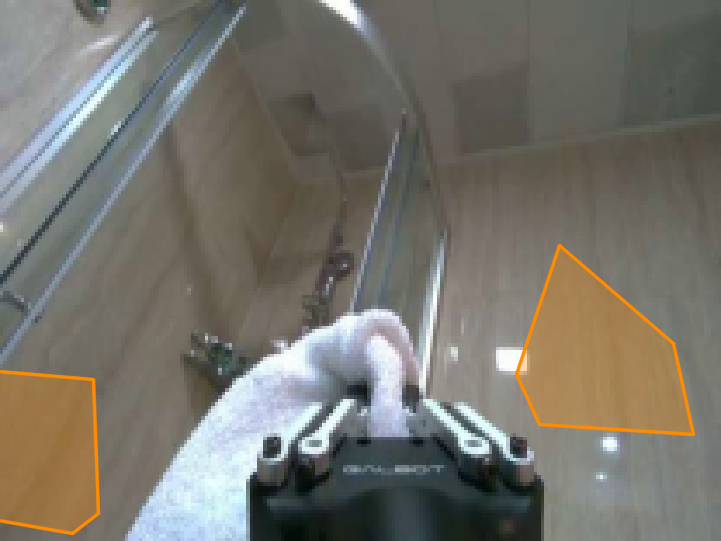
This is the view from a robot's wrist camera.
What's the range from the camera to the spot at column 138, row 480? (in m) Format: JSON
{"answer_m": 1.159}
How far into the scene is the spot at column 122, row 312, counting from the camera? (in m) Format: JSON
{"answer_m": 1.120}
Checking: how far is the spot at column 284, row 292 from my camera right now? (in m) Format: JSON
{"answer_m": 1.568}
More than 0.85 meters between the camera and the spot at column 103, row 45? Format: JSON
{"answer": true}
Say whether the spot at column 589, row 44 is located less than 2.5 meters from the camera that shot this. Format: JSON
{"answer": true}
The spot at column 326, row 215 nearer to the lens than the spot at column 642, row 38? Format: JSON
{"answer": false}
